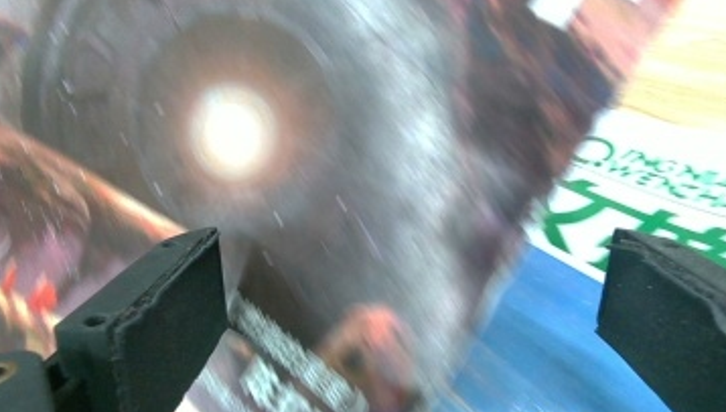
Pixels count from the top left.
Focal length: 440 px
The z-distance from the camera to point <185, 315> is 0.079m.
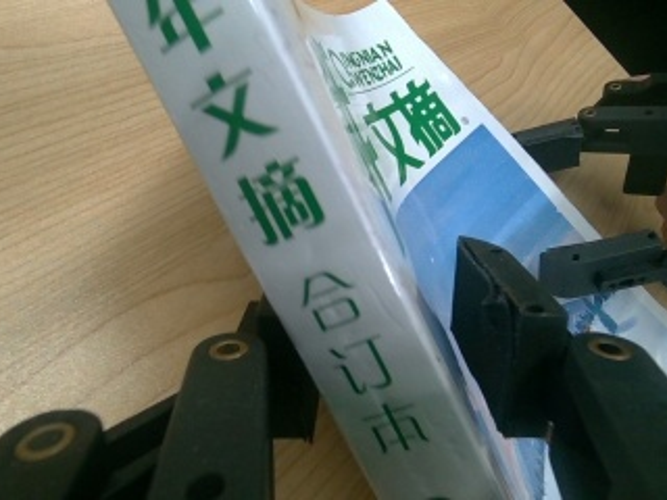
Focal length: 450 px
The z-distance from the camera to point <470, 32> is 0.269m.
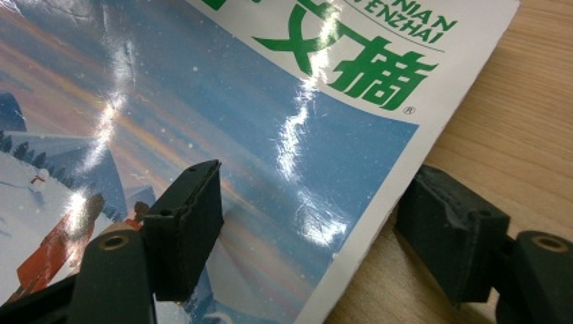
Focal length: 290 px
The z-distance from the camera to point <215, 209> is 0.085m.
